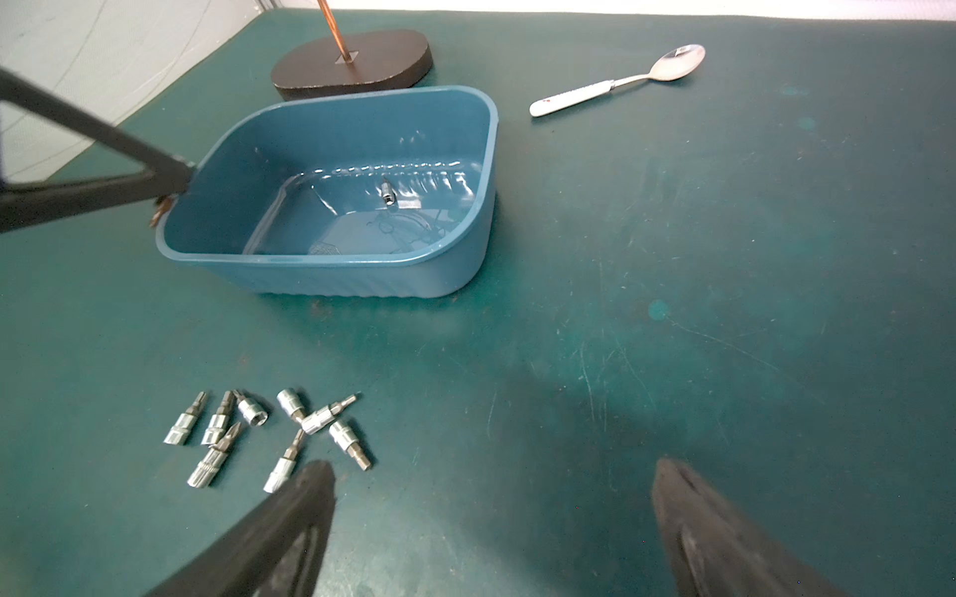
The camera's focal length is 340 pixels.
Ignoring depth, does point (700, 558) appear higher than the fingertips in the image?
no
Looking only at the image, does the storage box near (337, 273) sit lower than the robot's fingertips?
no
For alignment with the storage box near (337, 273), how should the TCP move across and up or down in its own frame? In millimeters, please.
102mm to the left; 1mm up
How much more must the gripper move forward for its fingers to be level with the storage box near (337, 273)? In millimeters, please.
140mm
